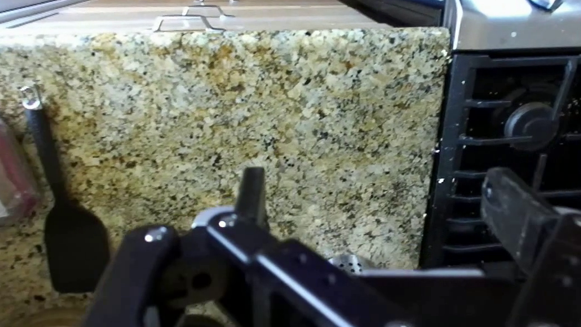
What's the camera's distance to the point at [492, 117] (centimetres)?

The depth of the point at [492, 117] is 63.6 cm.

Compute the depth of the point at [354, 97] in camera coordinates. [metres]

The range from the camera to the point at [354, 97] is 0.596 m.

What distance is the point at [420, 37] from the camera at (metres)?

The point at [420, 37] lies at roughly 0.564 m from the camera.

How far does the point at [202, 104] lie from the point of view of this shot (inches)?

The distance from the camera to the point at [202, 104] is 23.0 in.

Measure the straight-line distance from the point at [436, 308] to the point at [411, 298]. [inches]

The 3D distance between the point at [436, 308] and the point at [411, 298] comes to 0.2 in.

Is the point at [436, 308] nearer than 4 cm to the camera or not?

no

